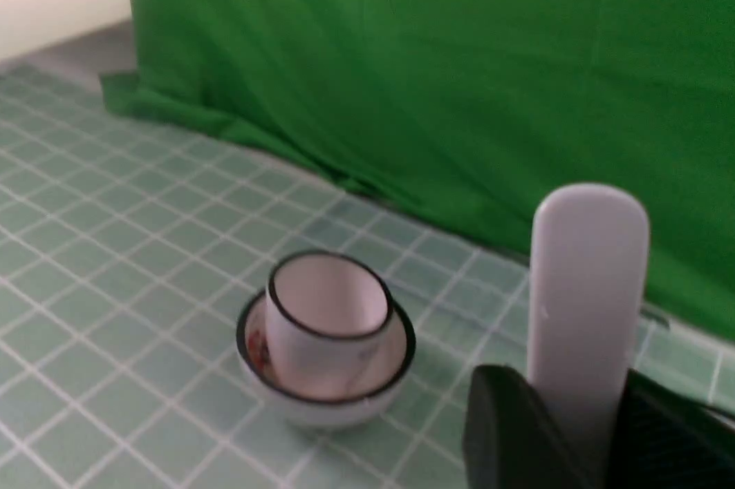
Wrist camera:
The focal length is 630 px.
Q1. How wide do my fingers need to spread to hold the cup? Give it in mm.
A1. 74 mm

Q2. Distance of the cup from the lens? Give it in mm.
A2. 408 mm

